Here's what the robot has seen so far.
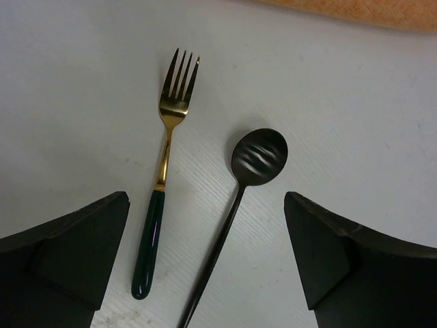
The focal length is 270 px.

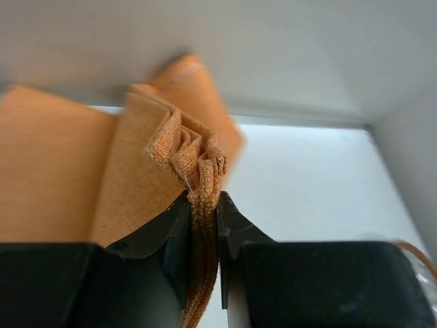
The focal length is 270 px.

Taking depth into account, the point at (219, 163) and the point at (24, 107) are 27.5cm apart.
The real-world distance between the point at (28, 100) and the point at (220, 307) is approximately 32.4cm.
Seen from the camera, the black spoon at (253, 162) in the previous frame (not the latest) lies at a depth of 22.4cm.
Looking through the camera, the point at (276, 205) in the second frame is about 42.5cm away.
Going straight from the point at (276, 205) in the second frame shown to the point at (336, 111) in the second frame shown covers 27.1cm.
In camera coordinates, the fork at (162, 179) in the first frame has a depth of 20.9cm.
